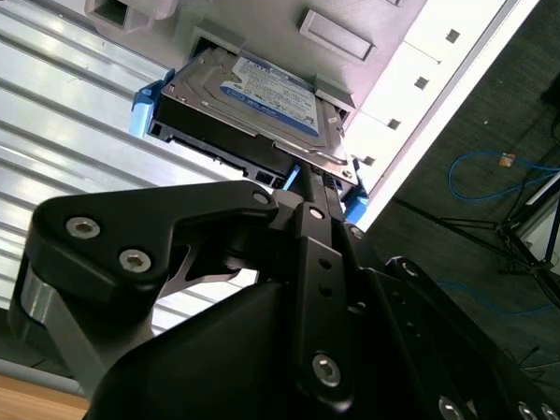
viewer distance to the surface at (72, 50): 0.300 metres
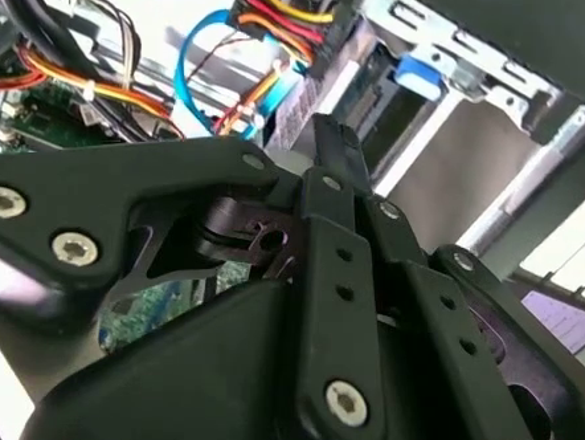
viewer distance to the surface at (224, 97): 0.356 metres
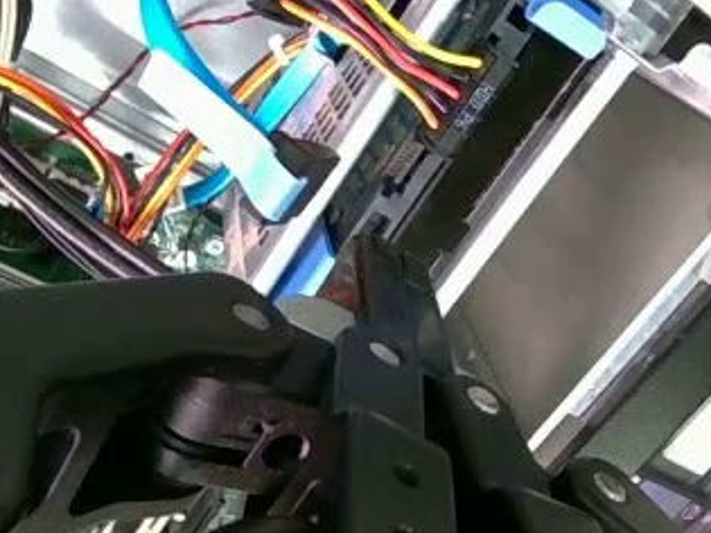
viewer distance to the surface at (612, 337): 0.218 metres
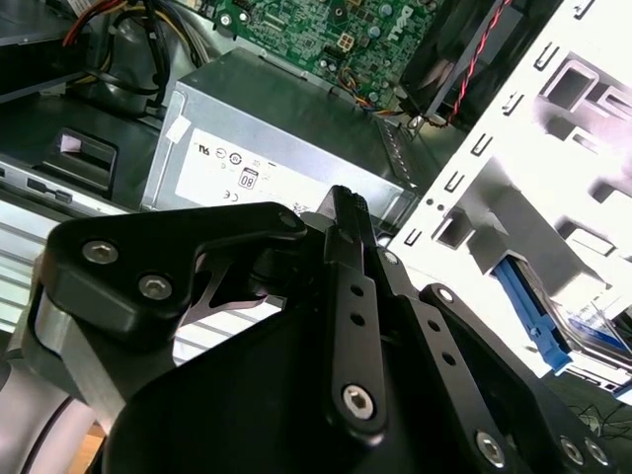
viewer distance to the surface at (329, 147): 0.214 metres
